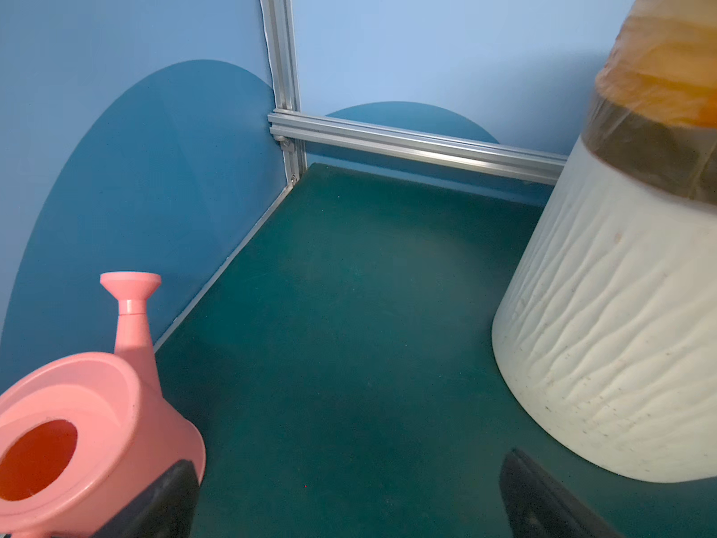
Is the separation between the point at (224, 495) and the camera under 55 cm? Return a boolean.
True

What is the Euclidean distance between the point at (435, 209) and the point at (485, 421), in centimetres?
Looks like 31.6 cm.

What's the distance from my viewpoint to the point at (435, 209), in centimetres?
About 50.8 cm.

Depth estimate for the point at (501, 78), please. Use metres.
The point at (501, 78) sits about 0.430 m away.

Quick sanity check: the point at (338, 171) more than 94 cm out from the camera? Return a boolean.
False

